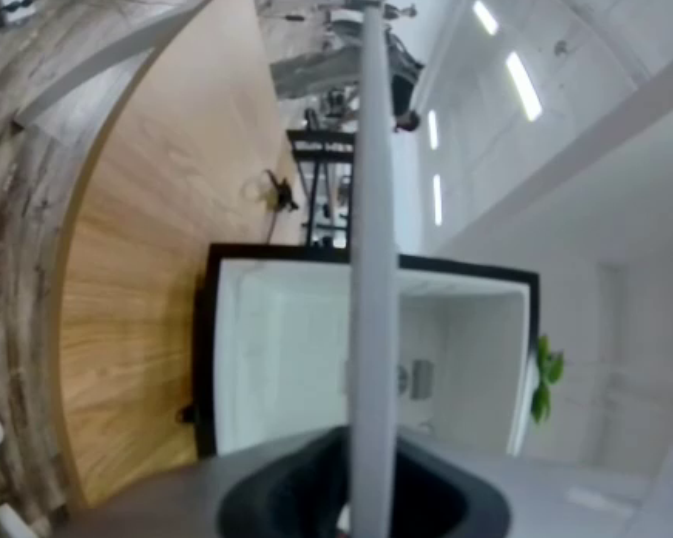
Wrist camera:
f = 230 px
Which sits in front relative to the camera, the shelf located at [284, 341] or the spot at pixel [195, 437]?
The spot at pixel [195, 437] sits closer.
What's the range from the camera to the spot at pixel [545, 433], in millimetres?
Maybe 1642 mm.
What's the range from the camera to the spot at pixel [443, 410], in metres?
Maybe 0.401 m.
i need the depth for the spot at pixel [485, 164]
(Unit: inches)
About 117.6 in from the camera.
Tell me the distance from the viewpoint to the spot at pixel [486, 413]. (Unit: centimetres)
27.6 cm, roughly.
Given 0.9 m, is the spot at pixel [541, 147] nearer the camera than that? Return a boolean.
false
